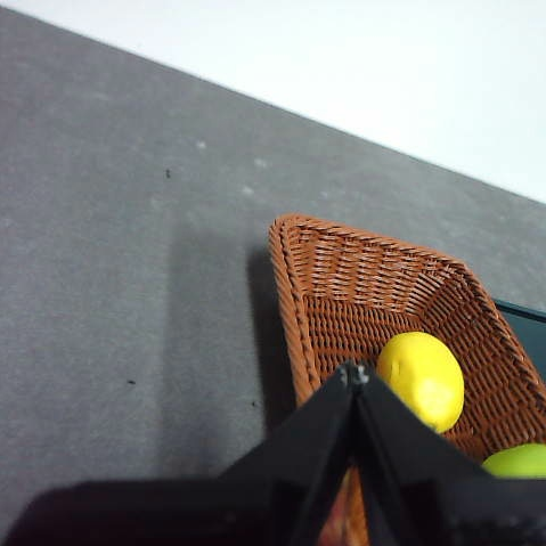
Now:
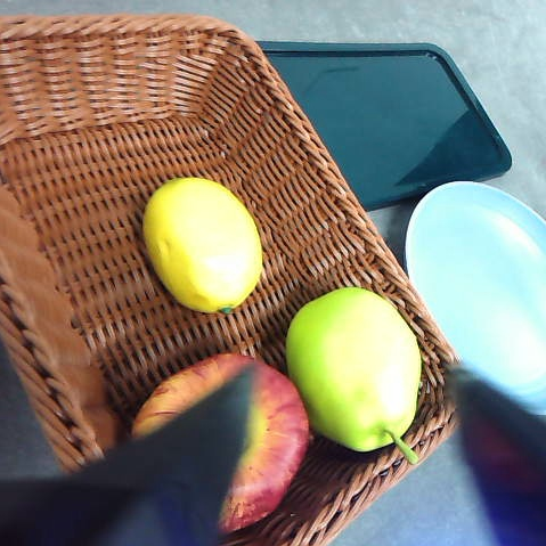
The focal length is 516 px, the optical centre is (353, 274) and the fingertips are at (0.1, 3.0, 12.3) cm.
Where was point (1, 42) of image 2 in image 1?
[326, 234]
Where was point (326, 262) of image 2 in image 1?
[513, 439]
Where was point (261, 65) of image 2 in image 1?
[478, 287]
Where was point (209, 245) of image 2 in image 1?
[431, 372]
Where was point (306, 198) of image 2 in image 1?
[500, 383]
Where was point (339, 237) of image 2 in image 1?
[528, 417]
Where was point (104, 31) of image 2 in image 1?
[382, 243]
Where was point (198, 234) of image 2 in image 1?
[424, 363]
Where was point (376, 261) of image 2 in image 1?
out of view
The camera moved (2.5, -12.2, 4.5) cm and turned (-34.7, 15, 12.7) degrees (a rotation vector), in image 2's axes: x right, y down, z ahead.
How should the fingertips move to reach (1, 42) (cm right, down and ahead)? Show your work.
In image 1: (326, 234)
Lens distortion: small
Corrected for the turn = (326, 234) rotated by (34.7, -15, -12.7) degrees = (97, -131)
Parallax in y = -131 - 42 = -173 px
Pixels from centre = -131 - 274 = -405 px
Depth = (focal length × move down - pixels from centre × move ahead) / parallax = (516 × (-12.2) - (-405) × 4.5) / (-173) = (-6295.2 - (-1822.5)) / (-173) = -4472.7 / (-173) = 25.9 cm
Right of the camera = (x - centre x) × depth / focal length = (1 - 353) × 25.9 / 516 = -17.7 cm
Down from the camera = (y - centre y) × depth / focal length = (42 - 274) × 25.9 / 516 = -11.6 cm
Offset = (right, down, depth) - fingertips = (-17.7, -11.6, 25.9) - (0.1, 3.0, 12.3) = (-17.8, -14.6, 13.6) cm
Is that point where the fingertips would close? no
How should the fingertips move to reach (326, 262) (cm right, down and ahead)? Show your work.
In image 1: (513, 439)
Lens distortion: small
Corrected for the turn = (513, 439) rotated by (34.7, -15, -12.7) degrees = (367, 94)
Parallax in y = 94 - 262 = -168 px
Pixels from centre = 94 - 274 = -180 px
Depth = (focal length × move down - pixels from centre × move ahead) / parallax = (516 × (-12.2) - (-180) × 4.5) / (-168) = (-6295.2 - (-810)) / (-168) = -5485.2 / (-168) = 32.6 cm
Right of the camera = (x - centre x) × depth / focal length = (326 - 353) × 32.6 / 516 = -1.7 cm
Down from the camera = (y - centre y) × depth / focal length = (262 - 274) × 32.6 / 516 = -0.8 cm
Offset = (right, down, depth) - fingertips = (-1.7, -0.8, 32.6) - (0.1, 3.0, 12.3) = (-1.8, -3.8, 20.3) cm
Is that point where the fingertips would close? no
